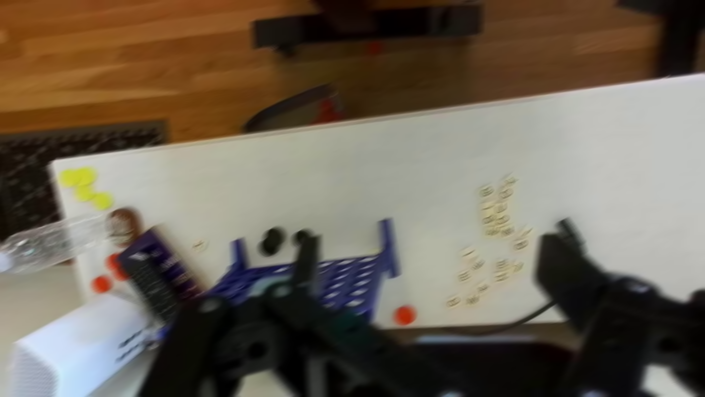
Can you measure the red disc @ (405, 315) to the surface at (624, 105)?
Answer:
46.3 centimeters
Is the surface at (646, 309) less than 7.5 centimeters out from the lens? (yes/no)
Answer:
No
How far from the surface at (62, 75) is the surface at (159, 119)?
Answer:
41.0 centimeters
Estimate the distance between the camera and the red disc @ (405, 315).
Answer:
69.4 centimeters
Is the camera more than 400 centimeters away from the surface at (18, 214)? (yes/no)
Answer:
No
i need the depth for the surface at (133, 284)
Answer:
69.2 centimeters
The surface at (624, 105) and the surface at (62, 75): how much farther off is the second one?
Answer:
87.7 centimeters
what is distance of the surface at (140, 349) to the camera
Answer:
75.1 centimeters
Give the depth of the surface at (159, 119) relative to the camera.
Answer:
140.6 centimeters
